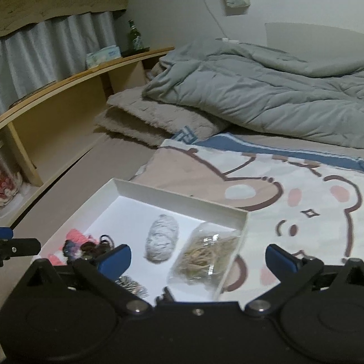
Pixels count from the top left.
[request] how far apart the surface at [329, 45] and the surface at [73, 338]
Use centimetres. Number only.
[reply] 121.9
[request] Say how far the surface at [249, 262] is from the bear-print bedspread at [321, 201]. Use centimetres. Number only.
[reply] 19.4
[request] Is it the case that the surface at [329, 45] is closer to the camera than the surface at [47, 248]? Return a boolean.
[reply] false
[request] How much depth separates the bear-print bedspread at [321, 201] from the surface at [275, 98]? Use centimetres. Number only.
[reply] 23.9
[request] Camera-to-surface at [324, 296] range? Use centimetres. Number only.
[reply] 4.8
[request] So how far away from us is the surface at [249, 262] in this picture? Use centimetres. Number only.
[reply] 29.6
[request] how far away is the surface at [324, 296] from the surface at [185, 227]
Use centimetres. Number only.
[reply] 33.9
